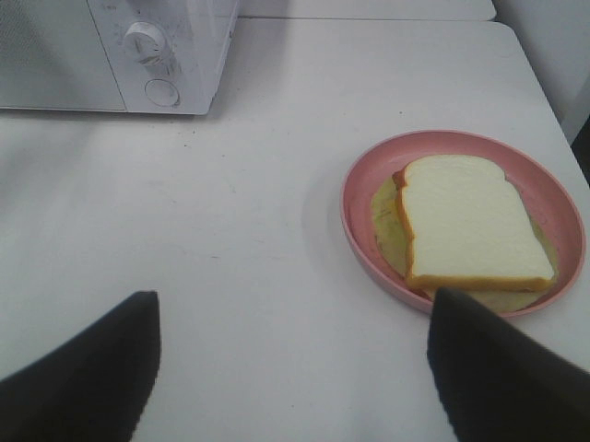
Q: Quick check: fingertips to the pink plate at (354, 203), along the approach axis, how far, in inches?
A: 12.1 inches from the fingertips.
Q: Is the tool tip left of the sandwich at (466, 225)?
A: Yes.
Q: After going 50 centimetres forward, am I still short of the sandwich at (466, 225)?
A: No.
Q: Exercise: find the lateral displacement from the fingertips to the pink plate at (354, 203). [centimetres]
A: Estimate: 6.4 centimetres to the right.
